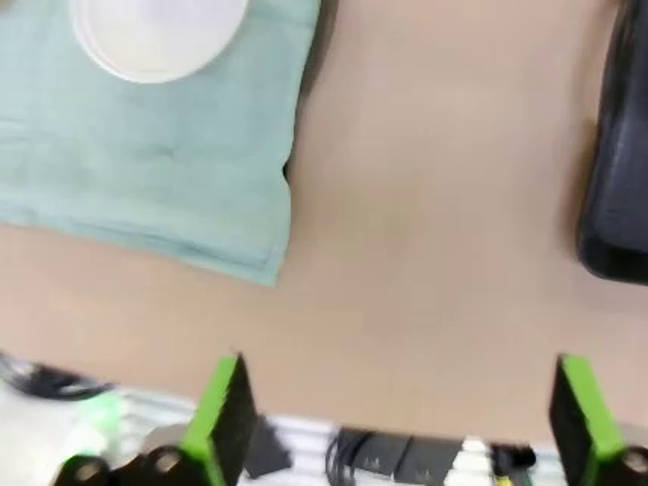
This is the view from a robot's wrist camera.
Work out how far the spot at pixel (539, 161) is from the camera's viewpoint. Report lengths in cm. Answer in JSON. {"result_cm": 35.3}
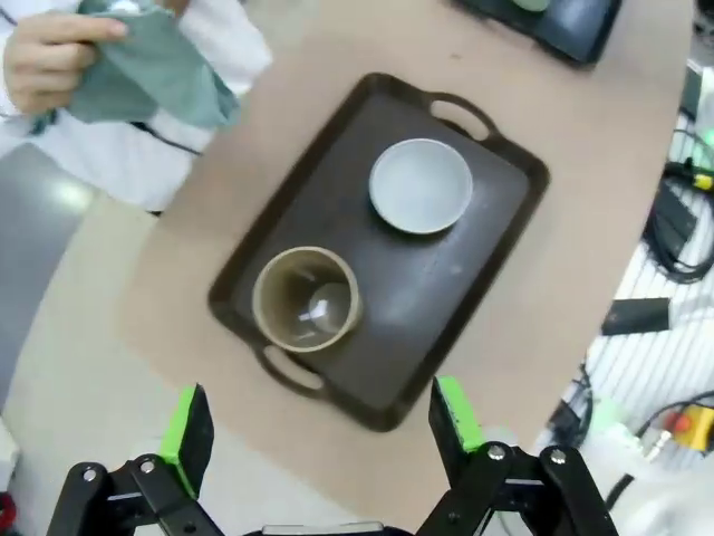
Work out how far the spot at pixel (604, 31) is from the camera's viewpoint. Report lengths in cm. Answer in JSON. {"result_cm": 48.6}
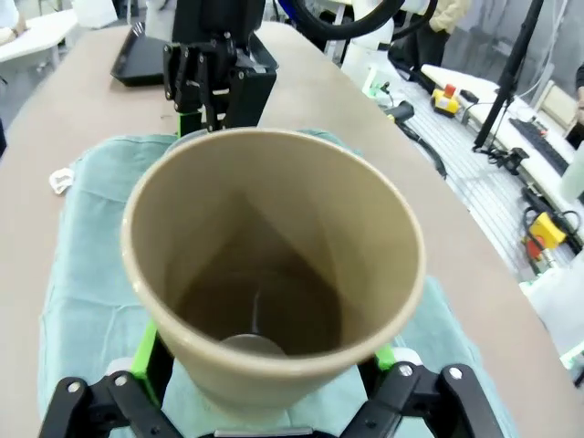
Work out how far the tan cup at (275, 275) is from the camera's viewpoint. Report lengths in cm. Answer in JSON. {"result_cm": 15.9}
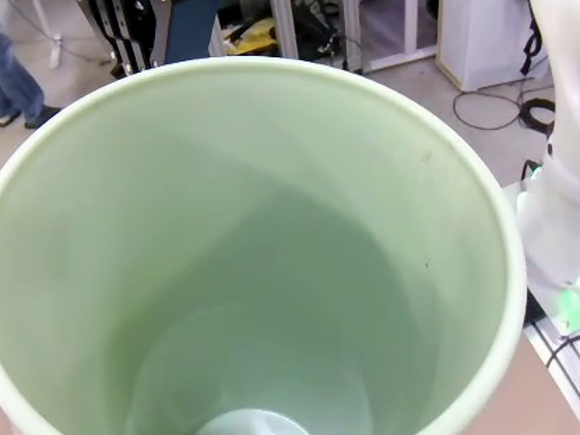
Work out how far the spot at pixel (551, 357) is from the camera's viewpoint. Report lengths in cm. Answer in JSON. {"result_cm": 54.5}
